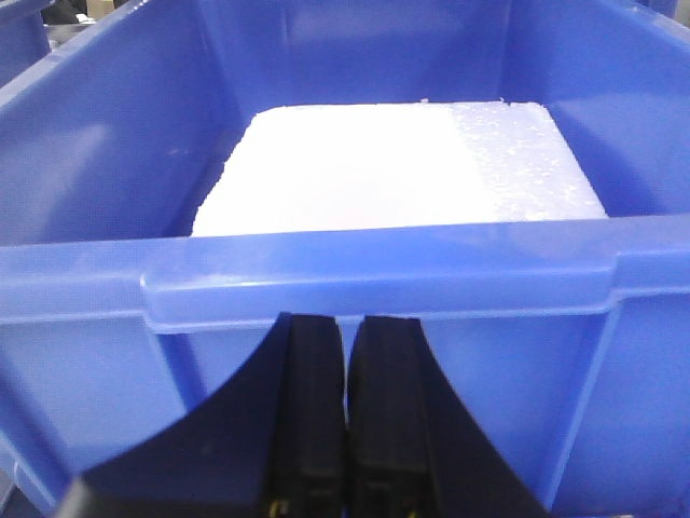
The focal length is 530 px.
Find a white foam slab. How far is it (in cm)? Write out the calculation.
Pixel: (388, 162)
Edge pixels: (221, 172), (574, 156)
Size in the image = √((574 − 221)² + (172 − 156)²) = 353 px
Actual size ≈ 24.0 cm
Distance = focal length × actual size / size in the image = 530 × 24.0 / 353 = 36.0 cm
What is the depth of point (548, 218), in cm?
32.1
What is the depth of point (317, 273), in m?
0.149
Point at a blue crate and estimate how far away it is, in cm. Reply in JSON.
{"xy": [377, 281], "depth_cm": 14.7}
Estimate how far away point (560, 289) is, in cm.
15.0
